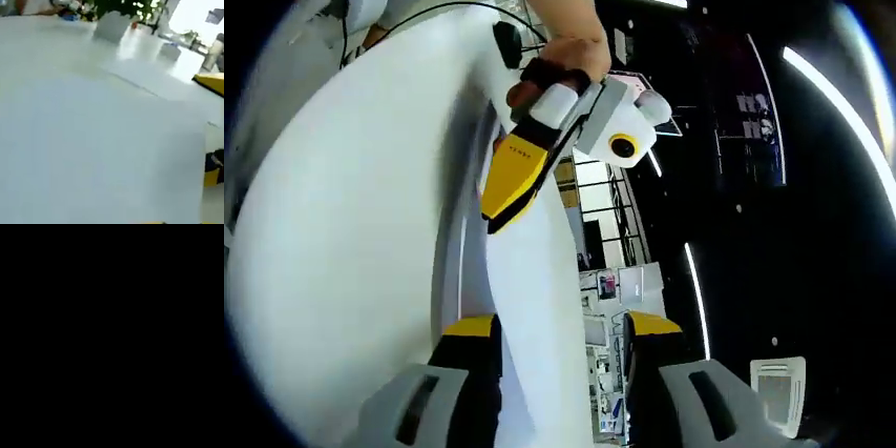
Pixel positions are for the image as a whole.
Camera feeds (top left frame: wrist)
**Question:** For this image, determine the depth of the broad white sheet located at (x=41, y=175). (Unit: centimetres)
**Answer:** 14.2 cm.

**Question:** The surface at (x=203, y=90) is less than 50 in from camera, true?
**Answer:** Yes.

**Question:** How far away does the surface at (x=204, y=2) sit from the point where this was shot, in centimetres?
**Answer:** 457.1 cm.

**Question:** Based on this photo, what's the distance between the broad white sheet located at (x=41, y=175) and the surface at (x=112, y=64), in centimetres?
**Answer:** 37.7 cm.

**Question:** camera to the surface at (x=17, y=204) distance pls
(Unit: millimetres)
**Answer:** 116 mm.

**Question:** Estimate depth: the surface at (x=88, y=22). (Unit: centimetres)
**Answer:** 129.8 cm.

